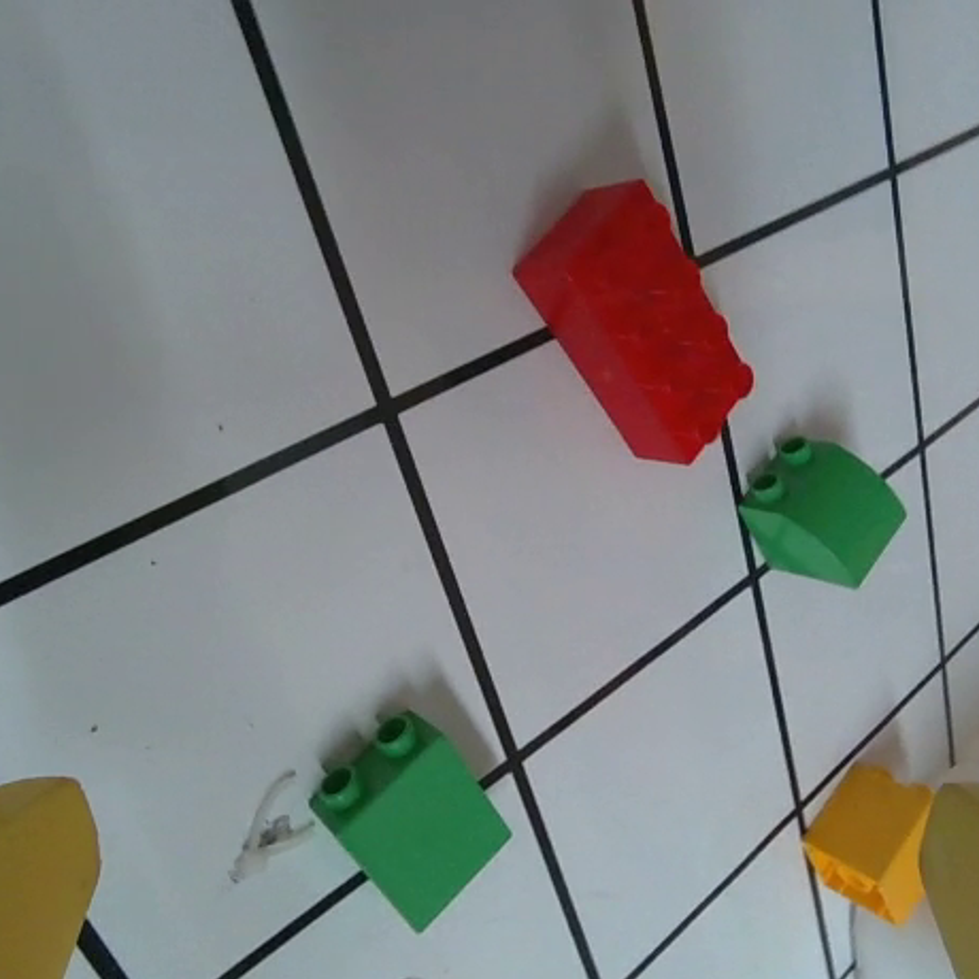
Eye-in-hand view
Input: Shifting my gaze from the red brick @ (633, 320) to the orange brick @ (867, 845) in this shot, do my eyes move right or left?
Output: right
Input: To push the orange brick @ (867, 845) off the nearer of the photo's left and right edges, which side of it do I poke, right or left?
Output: left
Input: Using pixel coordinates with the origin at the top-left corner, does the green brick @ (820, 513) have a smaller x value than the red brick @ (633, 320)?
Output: no
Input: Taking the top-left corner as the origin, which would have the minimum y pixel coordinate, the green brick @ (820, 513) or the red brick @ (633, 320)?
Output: the red brick
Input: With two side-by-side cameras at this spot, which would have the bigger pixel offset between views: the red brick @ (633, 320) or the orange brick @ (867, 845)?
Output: the red brick
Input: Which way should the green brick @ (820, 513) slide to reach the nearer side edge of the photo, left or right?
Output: right
